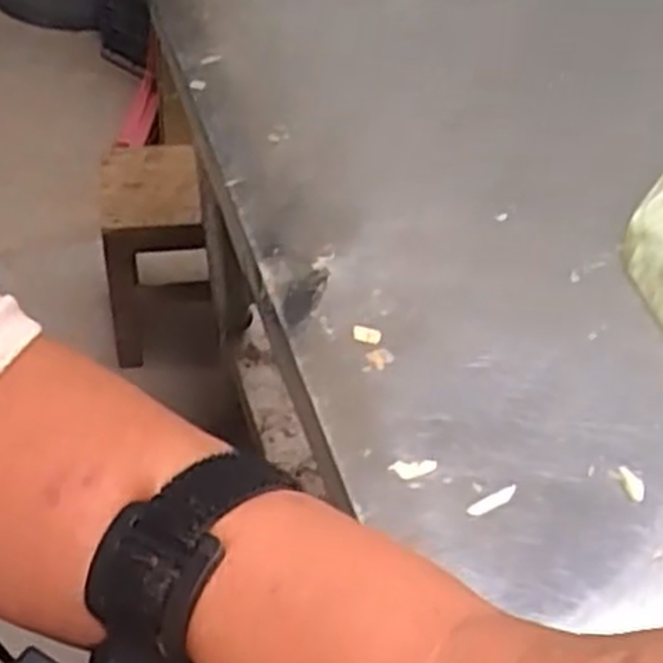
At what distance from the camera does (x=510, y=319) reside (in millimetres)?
377

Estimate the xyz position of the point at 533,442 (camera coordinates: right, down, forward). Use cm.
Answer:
(7.0, 3.9, 33.3)

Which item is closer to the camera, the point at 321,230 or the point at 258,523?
the point at 258,523

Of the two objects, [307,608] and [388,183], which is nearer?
[307,608]

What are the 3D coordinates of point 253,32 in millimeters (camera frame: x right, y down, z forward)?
(-46, -176, 559)

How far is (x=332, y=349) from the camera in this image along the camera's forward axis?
0.363 metres

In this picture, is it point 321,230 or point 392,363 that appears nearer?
point 392,363

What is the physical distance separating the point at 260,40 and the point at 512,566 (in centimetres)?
36.9

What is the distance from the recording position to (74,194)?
2.048 metres

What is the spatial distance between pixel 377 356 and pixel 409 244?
6.6 cm

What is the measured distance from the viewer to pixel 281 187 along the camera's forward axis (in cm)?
43.9

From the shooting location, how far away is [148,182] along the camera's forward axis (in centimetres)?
131.7

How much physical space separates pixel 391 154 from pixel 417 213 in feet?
0.158

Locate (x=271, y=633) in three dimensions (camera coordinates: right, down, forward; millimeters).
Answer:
(-15, 76, 237)

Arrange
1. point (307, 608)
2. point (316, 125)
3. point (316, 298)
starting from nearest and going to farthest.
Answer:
point (307, 608) → point (316, 298) → point (316, 125)

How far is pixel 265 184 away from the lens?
44.2 centimetres

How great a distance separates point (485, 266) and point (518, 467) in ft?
0.342

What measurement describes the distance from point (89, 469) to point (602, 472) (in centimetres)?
17.1

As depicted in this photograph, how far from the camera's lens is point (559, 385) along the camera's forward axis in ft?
1.158

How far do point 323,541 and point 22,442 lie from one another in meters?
0.092

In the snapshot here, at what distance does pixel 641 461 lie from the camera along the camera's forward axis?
12.95 inches

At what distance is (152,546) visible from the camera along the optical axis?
25.3 centimetres

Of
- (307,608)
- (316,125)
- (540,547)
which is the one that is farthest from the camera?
(316,125)
